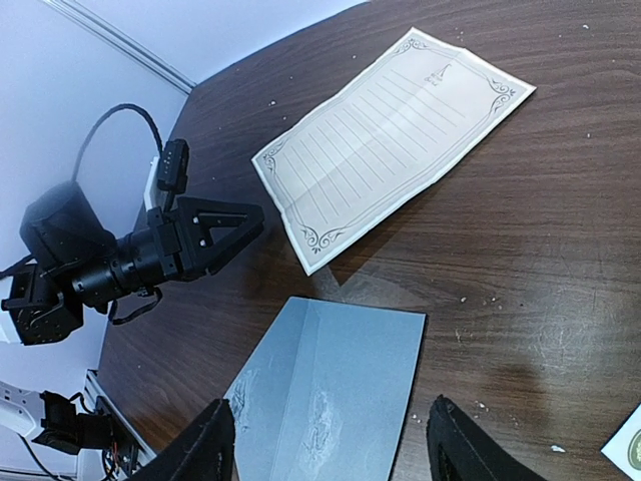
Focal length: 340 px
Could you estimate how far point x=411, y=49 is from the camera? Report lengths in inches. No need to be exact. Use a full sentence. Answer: The distance between the lens and point x=411, y=49 is 13 in.
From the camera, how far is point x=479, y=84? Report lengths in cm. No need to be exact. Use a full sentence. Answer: Seen from the camera, point x=479, y=84 lies at a depth of 27 cm.
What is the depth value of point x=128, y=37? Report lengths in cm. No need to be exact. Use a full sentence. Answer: Measured from the camera, point x=128, y=37 is 61 cm away.
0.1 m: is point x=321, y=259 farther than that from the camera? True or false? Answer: true
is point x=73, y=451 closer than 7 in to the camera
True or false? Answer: false
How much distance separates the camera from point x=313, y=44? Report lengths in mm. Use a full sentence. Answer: From the lens, point x=313, y=44 is about 467 mm away.
